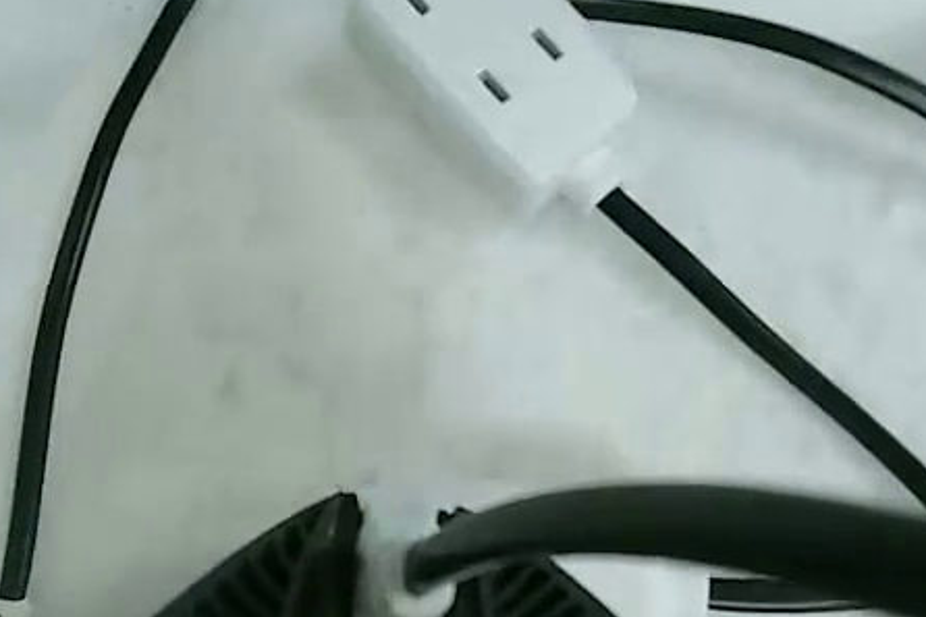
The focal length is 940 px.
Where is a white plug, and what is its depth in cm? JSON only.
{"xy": [503, 65], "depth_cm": 16.7}
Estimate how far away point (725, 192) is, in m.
0.180
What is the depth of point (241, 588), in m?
0.112
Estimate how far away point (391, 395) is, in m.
0.180
